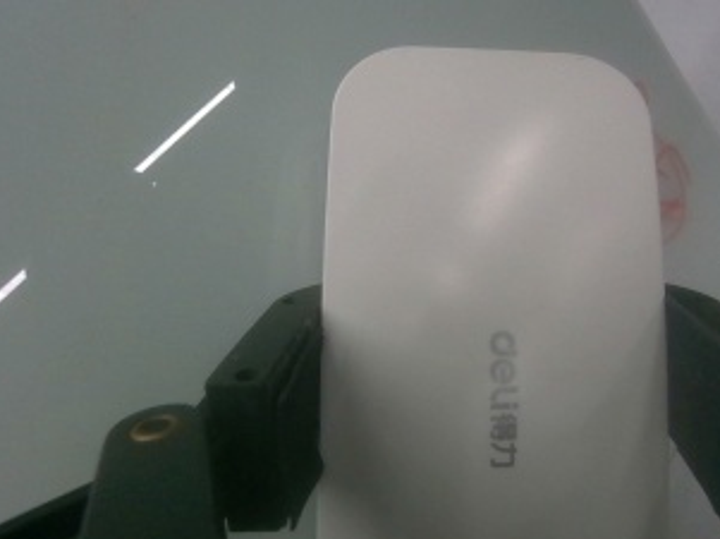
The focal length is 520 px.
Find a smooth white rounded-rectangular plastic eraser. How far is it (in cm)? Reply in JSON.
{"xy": [493, 446], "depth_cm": 8.0}
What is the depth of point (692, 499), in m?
0.159
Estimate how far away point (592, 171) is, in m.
0.093
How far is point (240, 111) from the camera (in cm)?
11.0
